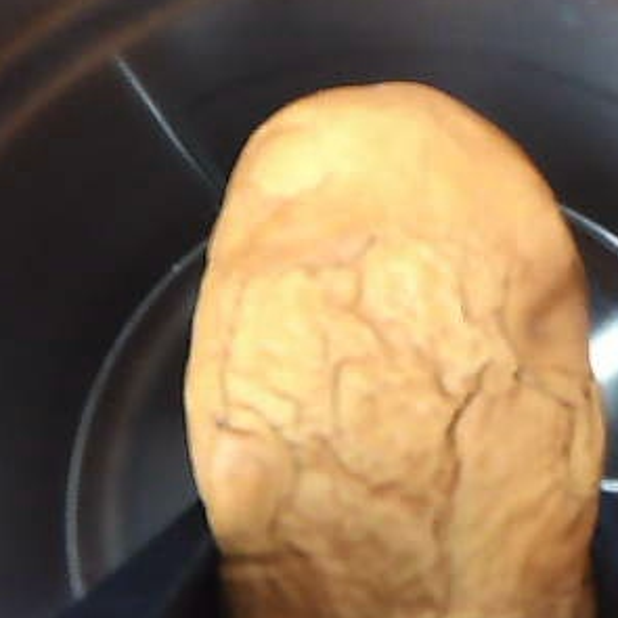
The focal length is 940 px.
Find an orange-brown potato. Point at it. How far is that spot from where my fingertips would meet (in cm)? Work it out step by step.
Where the fingertips would meet: pixel (407, 512), depth ~ 12.3 cm
Orange-brown potato: pixel (394, 436), depth ~ 9.8 cm
Ahead = object depth - fingertip depth = 9.8 - 12.3 = -2.5 cm
Right of the fingertips ~ -0.2 cm
Down from the fingertips ~ -1.4 cm
Distance = sqrt(ahead**2 + right**2 + down**2) = sqrt((-2.5)**2 + (-0.2)**2 + (-1.4)**2) = 2.9 cm
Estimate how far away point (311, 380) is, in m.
0.10
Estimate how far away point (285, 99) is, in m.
0.14
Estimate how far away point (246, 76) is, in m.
0.14
